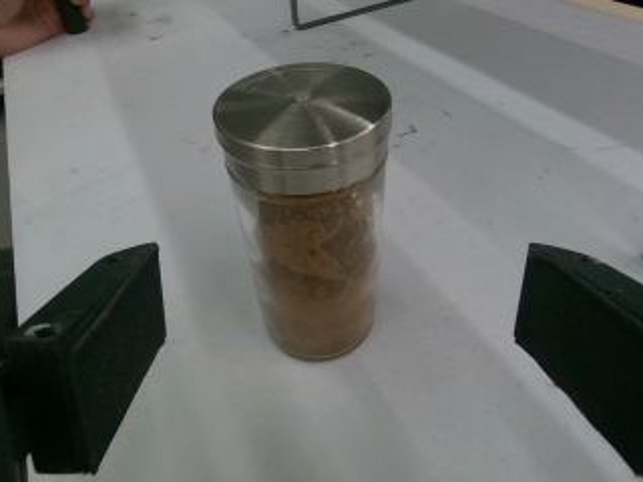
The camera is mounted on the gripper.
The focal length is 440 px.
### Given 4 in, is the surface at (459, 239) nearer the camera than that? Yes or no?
no

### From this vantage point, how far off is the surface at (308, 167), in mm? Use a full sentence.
The z-distance from the camera to the surface at (308, 167) is 106 mm.

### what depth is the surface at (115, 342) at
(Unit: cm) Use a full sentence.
The surface at (115, 342) lies at roughly 7.4 cm from the camera.

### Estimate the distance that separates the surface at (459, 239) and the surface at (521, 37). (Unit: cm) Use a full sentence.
The surface at (459, 239) and the surface at (521, 37) sit about 25.8 cm from each other.

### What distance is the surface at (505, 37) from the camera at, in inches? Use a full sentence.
Seen from the camera, the surface at (505, 37) lies at a depth of 15.0 in.

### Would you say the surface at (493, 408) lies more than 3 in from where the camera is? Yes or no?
yes

